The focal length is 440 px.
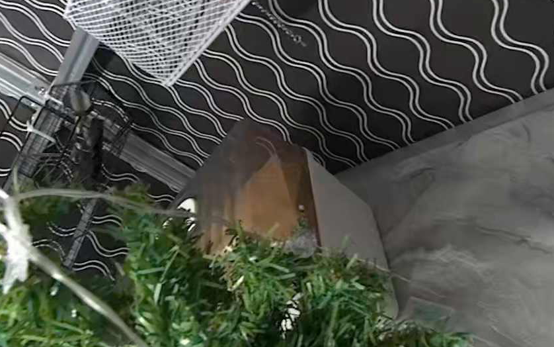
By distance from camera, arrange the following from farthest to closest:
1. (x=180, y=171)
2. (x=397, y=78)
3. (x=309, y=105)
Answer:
1. (x=180, y=171)
2. (x=309, y=105)
3. (x=397, y=78)

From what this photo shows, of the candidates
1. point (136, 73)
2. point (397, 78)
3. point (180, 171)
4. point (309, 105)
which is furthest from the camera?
point (180, 171)

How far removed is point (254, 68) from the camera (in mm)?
604

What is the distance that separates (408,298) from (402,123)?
0.742ft

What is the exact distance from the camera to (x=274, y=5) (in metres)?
0.520

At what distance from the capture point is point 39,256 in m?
0.177

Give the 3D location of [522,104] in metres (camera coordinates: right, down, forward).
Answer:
(0.261, -0.065, 0.495)

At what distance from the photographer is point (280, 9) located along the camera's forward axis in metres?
0.522

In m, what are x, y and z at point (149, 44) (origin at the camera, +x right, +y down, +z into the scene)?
(-0.112, -0.100, 0.396)

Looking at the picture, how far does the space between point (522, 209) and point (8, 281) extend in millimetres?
421

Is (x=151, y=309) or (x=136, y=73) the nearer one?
(x=151, y=309)

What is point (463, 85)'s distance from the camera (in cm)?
52.6

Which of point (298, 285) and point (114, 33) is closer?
point (298, 285)

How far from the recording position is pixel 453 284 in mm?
440

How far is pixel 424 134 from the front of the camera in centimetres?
60.7

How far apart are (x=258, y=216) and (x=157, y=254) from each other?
20.4cm

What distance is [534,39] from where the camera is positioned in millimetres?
460

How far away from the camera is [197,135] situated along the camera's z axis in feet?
2.497

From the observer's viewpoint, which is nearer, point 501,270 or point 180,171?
point 501,270

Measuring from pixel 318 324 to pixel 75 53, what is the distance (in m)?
0.526

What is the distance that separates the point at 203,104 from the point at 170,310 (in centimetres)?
49.8

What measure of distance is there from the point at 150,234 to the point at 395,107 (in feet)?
1.422

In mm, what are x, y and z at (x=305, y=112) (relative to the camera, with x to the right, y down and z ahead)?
(38, -75, 644)
